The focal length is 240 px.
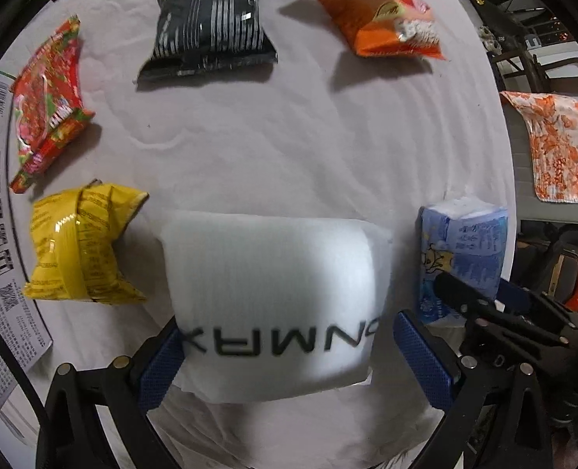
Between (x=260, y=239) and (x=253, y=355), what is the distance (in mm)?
47

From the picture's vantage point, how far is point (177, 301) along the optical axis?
8.6cm

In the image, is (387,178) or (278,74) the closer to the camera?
(278,74)

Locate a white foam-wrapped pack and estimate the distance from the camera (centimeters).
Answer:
(277,299), 8.7 centimeters

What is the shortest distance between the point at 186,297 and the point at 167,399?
0.124 meters

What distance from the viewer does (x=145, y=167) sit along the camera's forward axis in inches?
4.36

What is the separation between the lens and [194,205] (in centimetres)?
12.0

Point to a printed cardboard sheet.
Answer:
(0,249)

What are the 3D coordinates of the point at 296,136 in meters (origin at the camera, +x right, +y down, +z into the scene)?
(0.004, -0.053, 0.122)

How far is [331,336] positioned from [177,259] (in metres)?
0.070

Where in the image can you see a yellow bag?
(82,245)

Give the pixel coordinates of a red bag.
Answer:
(46,101)

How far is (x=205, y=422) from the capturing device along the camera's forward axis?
14.2 centimetres

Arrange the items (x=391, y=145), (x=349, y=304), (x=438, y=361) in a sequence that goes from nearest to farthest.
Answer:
(x=438, y=361) < (x=349, y=304) < (x=391, y=145)

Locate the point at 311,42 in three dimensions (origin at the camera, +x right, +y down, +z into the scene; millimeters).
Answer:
(13, -117, 110)

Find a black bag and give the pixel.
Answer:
(210, 27)

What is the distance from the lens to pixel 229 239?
0.289ft

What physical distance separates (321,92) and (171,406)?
0.798 feet

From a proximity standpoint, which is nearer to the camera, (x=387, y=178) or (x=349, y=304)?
(x=349, y=304)

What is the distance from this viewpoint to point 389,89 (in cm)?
12.4

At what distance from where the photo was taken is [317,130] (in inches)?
4.83

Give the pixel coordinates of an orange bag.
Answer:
(378,19)

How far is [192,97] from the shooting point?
107mm
